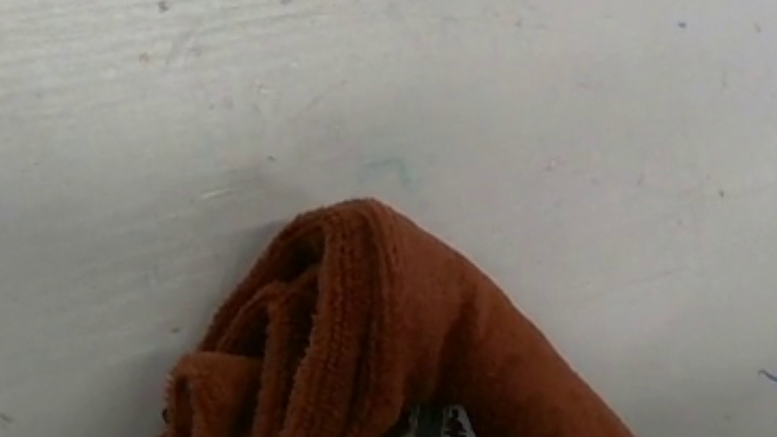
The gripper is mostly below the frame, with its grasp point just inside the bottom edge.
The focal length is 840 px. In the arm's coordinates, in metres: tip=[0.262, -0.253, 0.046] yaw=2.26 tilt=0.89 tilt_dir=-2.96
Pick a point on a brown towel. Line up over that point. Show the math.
Brown towel: at (360, 320)
Spot straight below the gripper: (350, 377)
Gap right in the image: about -0.015 m
Gap up in the image: about 0.019 m
Image right, in the arm's axes = (cos(yaw), sin(yaw)) = (cos(2.26), sin(2.26)) = (-0.636, 0.772)
Image up, in the arm's axes = (-sin(yaw), cos(yaw)) = (-0.772, -0.636)
Move = gap right * image right + gap up * image up = -0.015 * (-0.636, 0.772) + 0.019 * (-0.772, -0.636) = (-0.005, -0.024) m
New position = tip + move = (0.262, -0.253) + (-0.005, -0.024) = (0.257, -0.277) m
Length of the move = sqrt((-0.005)^2 + (-0.024)^2) = 0.025 m
Lined up before the move (within 0.02 m)? 0.025 >= 0.02, so no
